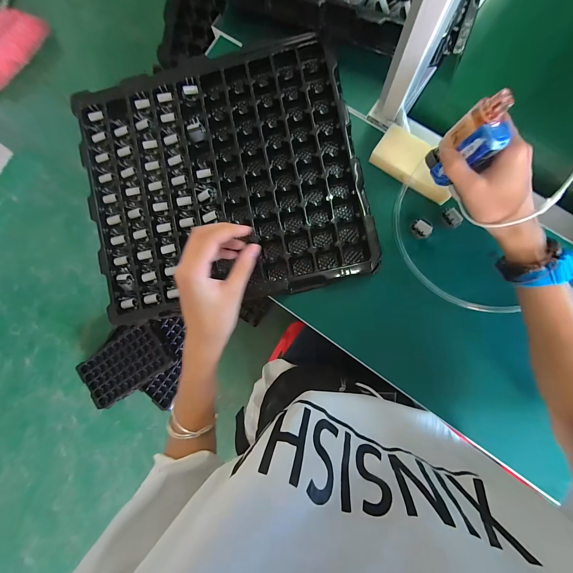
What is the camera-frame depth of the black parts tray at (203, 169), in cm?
38.8
